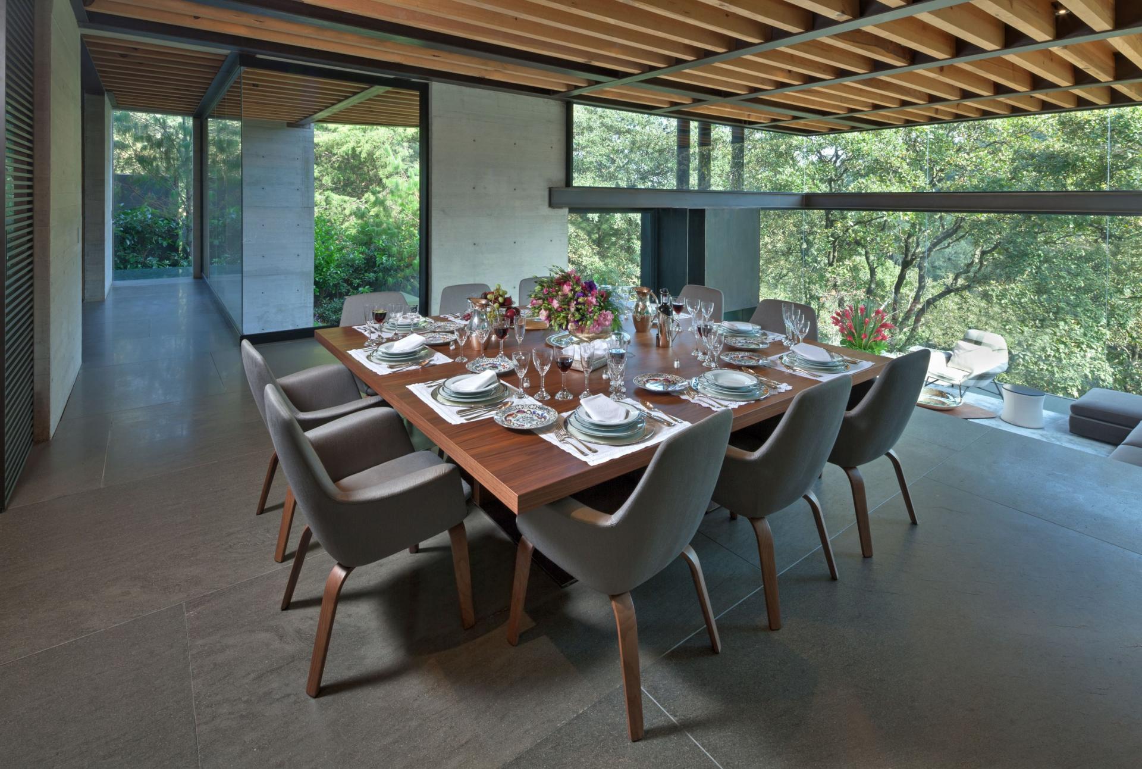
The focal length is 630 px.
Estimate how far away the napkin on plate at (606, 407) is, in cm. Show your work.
Opposite edges: (580, 399), (625, 420)
True span ≈ 15.0 cm
Span in the image = √((625 - 580)² + (420 - 399)²) = 50 px
Depth = focal length · true span / span in the image = 630 · 15.0 / 50 = 189.0 cm
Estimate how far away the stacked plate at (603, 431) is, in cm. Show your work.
Opposite edges: (565, 425), (646, 422)
True span ≈ 24.1 cm
Span in the image = √((646 - 565)² + (425 - 422)²) = 81 px
Depth = focal length · true span / span in the image = 630 · 24.1 / 81 = 187.4 cm
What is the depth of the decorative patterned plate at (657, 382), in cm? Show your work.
Opposite edges: (633, 381), (688, 383)
True span ≈ 20.8 cm
Span in the image = √((688 - 633)² + (383 - 381)²) = 55 px
Depth = focal length · true span / span in the image = 630 · 20.8 / 55 = 238.3 cm
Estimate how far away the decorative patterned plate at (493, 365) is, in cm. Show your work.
Opposite edges: (465, 364), (514, 367)
True span ≈ 20.1 cm
Span in the image = √((514 - 465)² + (367 - 364)²) = 49 px
Depth = focal length · true span / span in the image = 630 · 20.1 / 49 = 258.4 cm
